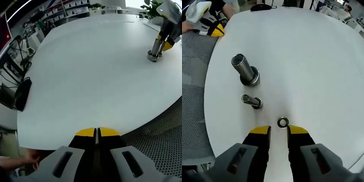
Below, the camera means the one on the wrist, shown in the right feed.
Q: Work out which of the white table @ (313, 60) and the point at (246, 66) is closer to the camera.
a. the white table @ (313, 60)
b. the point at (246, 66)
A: b. the point at (246, 66)
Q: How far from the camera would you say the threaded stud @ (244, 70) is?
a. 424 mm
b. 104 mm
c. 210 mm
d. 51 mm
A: b. 104 mm
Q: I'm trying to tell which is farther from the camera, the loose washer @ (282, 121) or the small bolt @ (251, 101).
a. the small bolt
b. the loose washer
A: b. the loose washer
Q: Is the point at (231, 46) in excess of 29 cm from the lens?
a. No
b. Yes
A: a. No
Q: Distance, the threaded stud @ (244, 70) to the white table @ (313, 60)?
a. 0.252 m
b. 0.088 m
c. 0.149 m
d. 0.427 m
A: c. 0.149 m
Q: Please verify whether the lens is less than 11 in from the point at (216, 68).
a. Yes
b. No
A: a. Yes
